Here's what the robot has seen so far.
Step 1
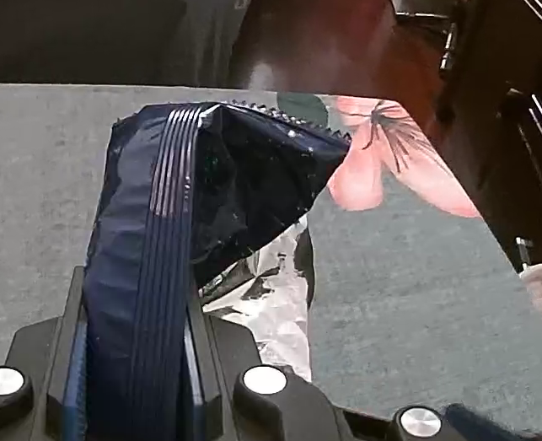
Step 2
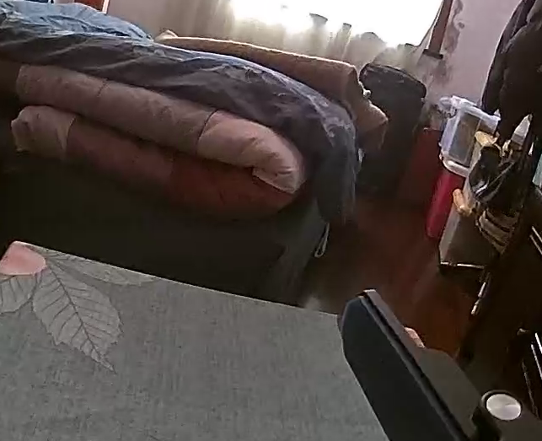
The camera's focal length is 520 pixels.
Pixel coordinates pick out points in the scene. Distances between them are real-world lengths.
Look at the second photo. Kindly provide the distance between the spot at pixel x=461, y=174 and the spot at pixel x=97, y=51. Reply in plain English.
About 210.7 cm, straight-line.
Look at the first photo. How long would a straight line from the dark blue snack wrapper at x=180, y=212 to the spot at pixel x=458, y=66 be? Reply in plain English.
I'd say 151.1 cm.
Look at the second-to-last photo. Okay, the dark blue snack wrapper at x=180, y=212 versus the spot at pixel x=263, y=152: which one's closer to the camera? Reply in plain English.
Closer: the dark blue snack wrapper at x=180, y=212
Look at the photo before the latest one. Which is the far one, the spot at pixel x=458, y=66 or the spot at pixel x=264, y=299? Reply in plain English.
The spot at pixel x=458, y=66 lies farther out.
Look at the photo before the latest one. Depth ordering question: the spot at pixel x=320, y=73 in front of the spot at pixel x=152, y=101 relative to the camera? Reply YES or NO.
NO
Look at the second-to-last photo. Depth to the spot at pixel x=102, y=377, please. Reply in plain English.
About 8.9 cm from the camera.
